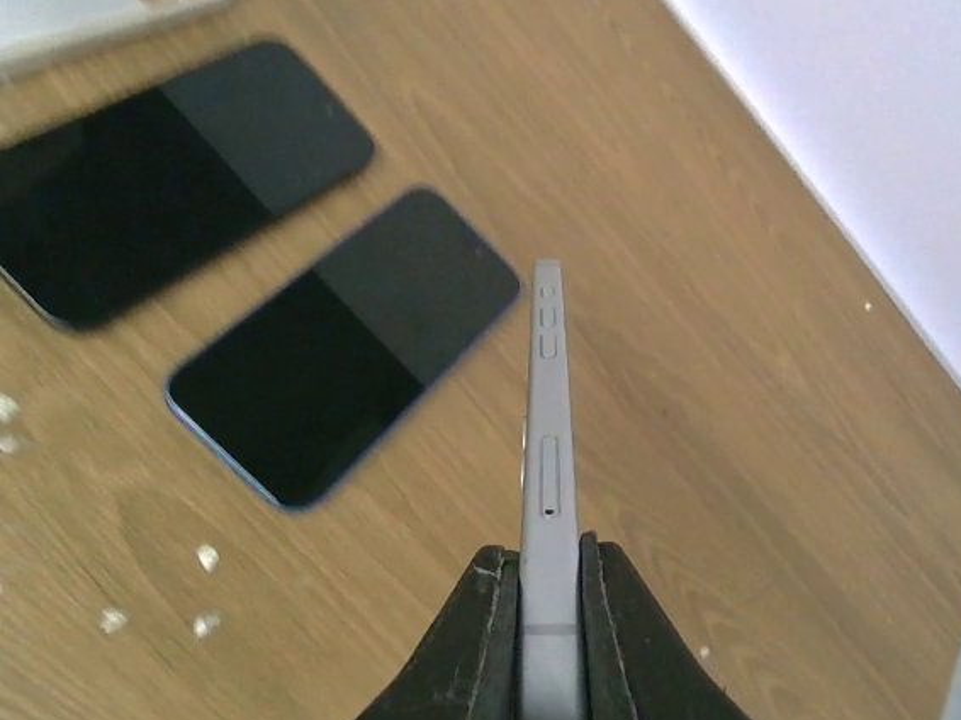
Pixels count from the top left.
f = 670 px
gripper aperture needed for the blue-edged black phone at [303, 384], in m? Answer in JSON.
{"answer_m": 0.069}
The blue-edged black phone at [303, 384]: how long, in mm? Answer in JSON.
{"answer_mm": 145}
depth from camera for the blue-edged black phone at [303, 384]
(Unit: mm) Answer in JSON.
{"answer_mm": 253}
